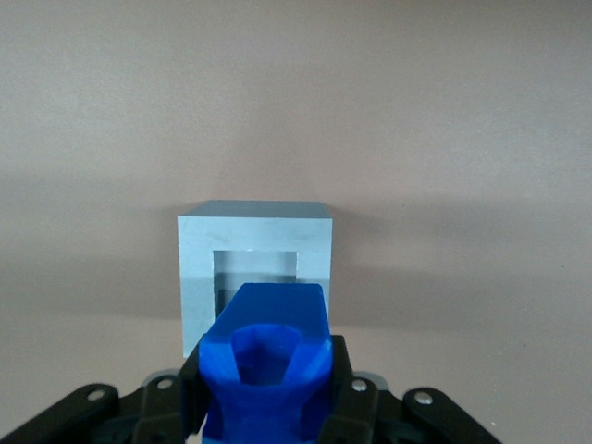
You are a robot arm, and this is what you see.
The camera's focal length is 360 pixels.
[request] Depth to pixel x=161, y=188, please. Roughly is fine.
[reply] 28 centimeters.
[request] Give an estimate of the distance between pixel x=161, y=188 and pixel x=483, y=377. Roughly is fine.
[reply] 33 centimeters.
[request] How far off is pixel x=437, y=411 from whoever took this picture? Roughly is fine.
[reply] 10 centimeters.
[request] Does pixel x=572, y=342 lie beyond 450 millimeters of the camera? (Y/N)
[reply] N.
